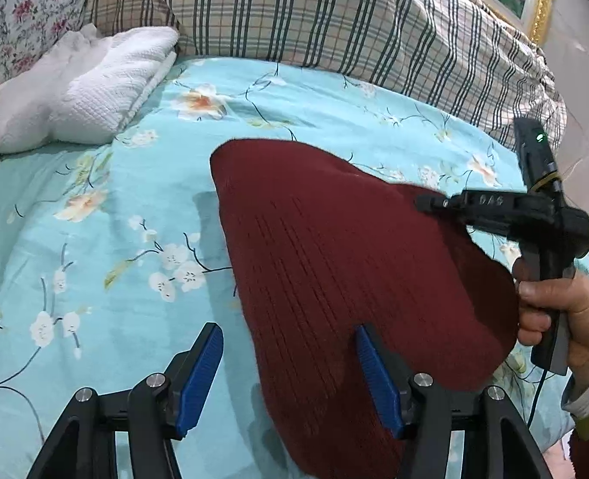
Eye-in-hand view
> Find which of pixel [188, 394] and pixel [196, 81] lies farther from the camera.
Pixel [196, 81]
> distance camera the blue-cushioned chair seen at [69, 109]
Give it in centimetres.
I don't see a blue-cushioned chair.
> Point to the bed sheet.
[100, 228]
